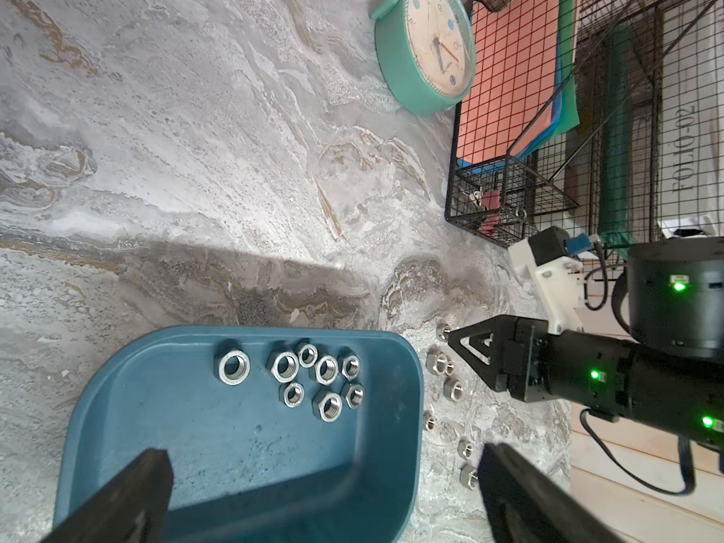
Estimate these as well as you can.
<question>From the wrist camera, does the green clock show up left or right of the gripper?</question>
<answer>Right.</answer>
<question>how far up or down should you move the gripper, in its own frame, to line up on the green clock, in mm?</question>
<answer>Up: 138 mm.</answer>
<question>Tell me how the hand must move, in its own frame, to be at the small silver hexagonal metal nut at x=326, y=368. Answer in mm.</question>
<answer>Right: 1 mm / down: 120 mm / forward: 165 mm.</answer>
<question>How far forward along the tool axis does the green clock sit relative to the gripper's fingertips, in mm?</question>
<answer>339 mm.</answer>
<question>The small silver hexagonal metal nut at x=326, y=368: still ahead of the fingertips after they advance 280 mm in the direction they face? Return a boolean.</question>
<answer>False</answer>
